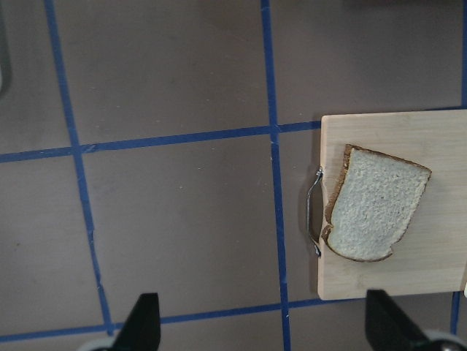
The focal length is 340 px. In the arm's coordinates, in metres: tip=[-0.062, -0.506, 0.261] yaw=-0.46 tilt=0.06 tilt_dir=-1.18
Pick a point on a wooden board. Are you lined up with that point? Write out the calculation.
Wooden board: pixel (427, 262)
Going straight down, the gripper lands at: (235, 189)
Offset right in the image ≈ 0.247 m
Offset up in the image ≈ -0.103 m
Image right, in the arm's axes = (cos(yaw), sin(yaw)) = (cos(-0.46), sin(-0.46)) = (0.896, -0.444)
Image up, in the arm's axes = (-sin(yaw), cos(yaw)) = (0.444, 0.896)
Move = offset right · image right + offset up · image up = 0.247 · (0.896, -0.444) + (-0.103) · (0.444, 0.896) = (0.176, -0.202) m
Target = tip + move = (-0.062, -0.506) + (0.176, -0.202) = (0.114, -0.708) m
Length of the move = √(0.176² + (-0.202)²) = 0.268 m
Lined up (within 0.02 m)? 0.268 ≥ 0.02, so no
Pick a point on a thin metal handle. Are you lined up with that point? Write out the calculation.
Thin metal handle: pixel (319, 172)
Going straight down, the gripper lands at: (235, 189)
Offset right in the image ≈ 0.105 m
Offset up in the image ≈ 0.020 m
Image right, in the arm's axes = (cos(yaw), sin(yaw)) = (cos(-0.46), sin(-0.46)) = (0.896, -0.444)
Image up, in the arm's axes = (-sin(yaw), cos(yaw)) = (0.444, 0.896)
Move = offset right · image right + offset up · image up = 0.105 · (0.896, -0.444) + 0.020 · (0.444, 0.896) = (0.103, -0.029) m
Target = tip + move = (-0.062, -0.506) + (0.103, -0.029) = (0.041, -0.535) m
Length of the move = √(0.103² + (-0.029)²) = 0.107 m
Lined up (within 0.02 m)? 0.107 ≥ 0.02, so no
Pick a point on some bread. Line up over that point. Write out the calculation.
Bread: pixel (380, 188)
Going straight down, the gripper lands at: (235, 189)
Offset right in the image ≈ 0.170 m
Offset up in the image ≈ 0.003 m
Image right, in the arm's axes = (cos(yaw), sin(yaw)) = (cos(-0.46), sin(-0.46)) = (0.896, -0.444)
Image up, in the arm's axes = (-sin(yaw), cos(yaw)) = (0.444, 0.896)
Move = offset right · image right + offset up · image up = 0.170 · (0.896, -0.444) + 0.003 · (0.444, 0.896) = (0.154, -0.073) m
Target = tip + move = (-0.062, -0.506) + (0.154, -0.073) = (0.092, -0.579) m
Length of the move = √(0.154² + (-0.073)²) = 0.170 m
Already lined up (within 0.02 m)? 0.170 ≥ 0.02, so no
